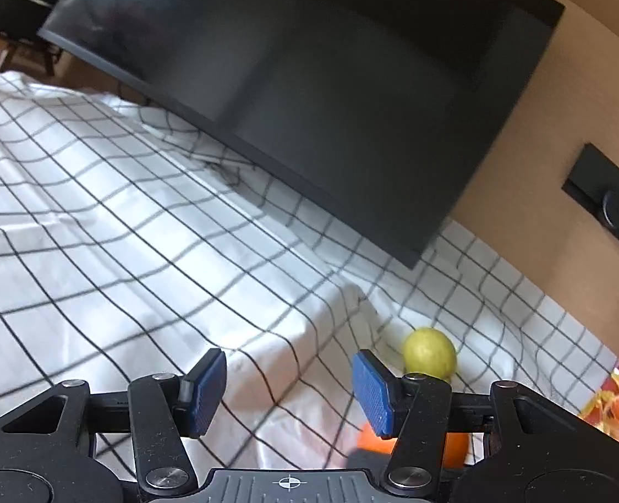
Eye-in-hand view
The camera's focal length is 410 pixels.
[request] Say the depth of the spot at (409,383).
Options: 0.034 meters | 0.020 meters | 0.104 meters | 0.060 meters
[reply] 0.104 meters
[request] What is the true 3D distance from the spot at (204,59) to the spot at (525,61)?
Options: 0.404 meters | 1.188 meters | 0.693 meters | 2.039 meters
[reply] 0.404 meters
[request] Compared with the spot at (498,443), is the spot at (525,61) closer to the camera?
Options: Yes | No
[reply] No
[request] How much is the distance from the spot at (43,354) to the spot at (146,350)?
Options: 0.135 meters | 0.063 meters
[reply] 0.063 meters
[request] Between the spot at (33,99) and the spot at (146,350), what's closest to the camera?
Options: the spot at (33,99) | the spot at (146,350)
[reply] the spot at (146,350)
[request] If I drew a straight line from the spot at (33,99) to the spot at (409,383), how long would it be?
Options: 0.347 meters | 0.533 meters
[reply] 0.533 meters
